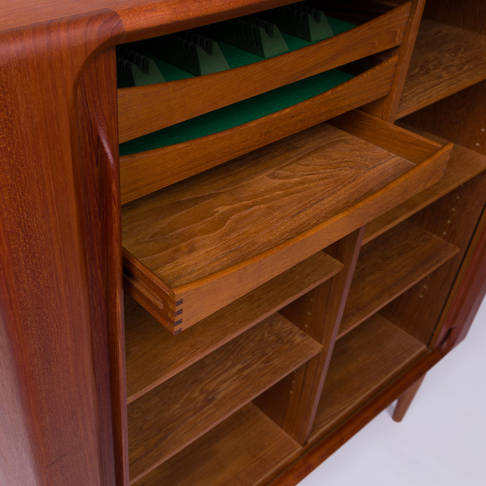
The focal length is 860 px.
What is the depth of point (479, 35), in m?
1.675
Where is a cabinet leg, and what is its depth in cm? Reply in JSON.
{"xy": [406, 400], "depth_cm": 197.7}
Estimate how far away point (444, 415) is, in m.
2.050
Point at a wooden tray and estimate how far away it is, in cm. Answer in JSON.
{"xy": [268, 213], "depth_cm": 119.5}
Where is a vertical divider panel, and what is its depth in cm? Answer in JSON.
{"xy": [322, 329], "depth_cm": 154.1}
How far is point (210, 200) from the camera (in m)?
1.217
